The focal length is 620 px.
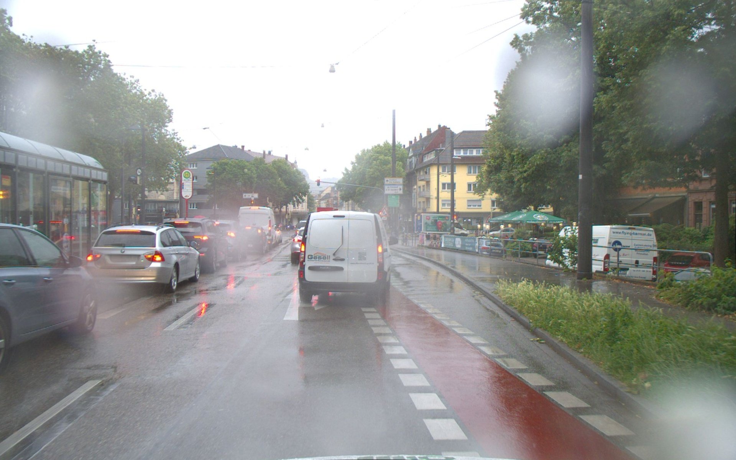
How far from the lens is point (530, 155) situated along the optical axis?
1327 inches

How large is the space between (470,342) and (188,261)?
28.1ft

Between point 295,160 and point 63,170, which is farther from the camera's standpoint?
point 63,170

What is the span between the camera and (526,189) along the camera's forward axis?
3338 centimetres

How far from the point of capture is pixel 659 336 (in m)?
6.37

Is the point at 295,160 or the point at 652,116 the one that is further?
the point at 652,116

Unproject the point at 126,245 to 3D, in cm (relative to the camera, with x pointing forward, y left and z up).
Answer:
(1273, 509, -37)

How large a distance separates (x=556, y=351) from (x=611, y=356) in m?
1.16

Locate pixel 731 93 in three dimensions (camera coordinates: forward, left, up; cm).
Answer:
(2751, -1591, 561)

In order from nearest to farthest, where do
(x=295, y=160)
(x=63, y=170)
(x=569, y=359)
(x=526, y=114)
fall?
(x=569, y=359) → (x=295, y=160) → (x=63, y=170) → (x=526, y=114)

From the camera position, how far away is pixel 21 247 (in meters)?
5.74

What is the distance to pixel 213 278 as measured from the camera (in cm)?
1748

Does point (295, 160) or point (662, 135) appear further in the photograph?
point (662, 135)

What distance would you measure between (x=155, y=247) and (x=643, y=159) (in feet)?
65.7

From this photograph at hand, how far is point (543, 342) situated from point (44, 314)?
6263mm

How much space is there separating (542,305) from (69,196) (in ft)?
36.9

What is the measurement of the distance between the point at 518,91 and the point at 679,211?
73.1 feet

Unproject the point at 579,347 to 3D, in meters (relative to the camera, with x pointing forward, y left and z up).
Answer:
(7.61, -2.52, -1.41)

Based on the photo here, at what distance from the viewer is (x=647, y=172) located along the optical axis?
25098 mm

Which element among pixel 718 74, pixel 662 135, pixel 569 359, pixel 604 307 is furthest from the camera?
pixel 662 135

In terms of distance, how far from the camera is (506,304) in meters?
12.0

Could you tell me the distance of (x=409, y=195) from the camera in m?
58.3

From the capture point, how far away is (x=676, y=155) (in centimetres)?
2444
